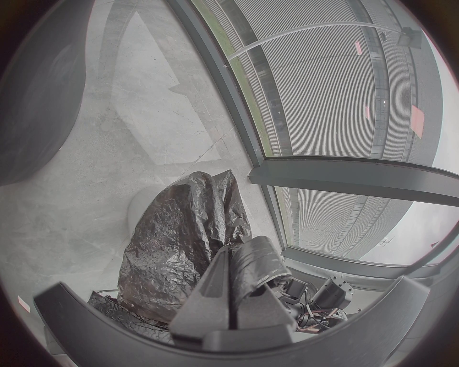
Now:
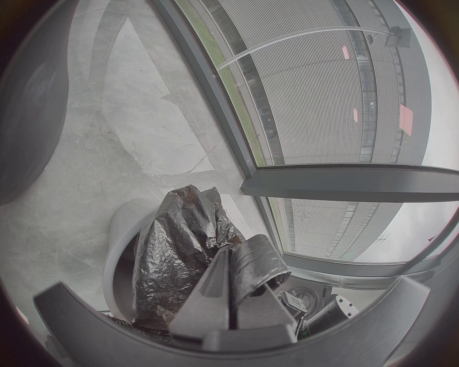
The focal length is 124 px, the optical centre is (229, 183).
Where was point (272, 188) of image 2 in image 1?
[280, 178]
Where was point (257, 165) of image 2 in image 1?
[266, 155]
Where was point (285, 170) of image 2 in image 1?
[294, 161]
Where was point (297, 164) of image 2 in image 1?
[305, 155]
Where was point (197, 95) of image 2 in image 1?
[209, 84]
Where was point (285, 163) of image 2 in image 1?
[293, 153]
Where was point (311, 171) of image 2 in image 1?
[318, 162]
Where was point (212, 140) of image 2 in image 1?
[222, 128]
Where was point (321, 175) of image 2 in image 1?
[328, 167]
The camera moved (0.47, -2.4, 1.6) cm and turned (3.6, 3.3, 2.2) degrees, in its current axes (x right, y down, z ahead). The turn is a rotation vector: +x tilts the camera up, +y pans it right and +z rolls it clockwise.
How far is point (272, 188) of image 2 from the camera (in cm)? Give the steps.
In image 1: (280, 178)
Lens distortion: small
With the camera's turn undone = (280, 178) rotated by (-3.6, -3.3, -2.2) degrees = (272, 184)
Disparity in y = 184 - 188 = -4 px, too small to triangulate
Estimated depth ≈ 52.8 cm
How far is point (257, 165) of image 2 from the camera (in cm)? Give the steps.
In image 1: (266, 155)
Lens distortion: small
With the camera's turn undone = (266, 155) rotated by (-3.6, -3.3, -2.2) degrees = (257, 162)
Disparity in y = 162 - 165 = -3 px, too small to triangulate
Estimated depth ≈ 62.1 cm
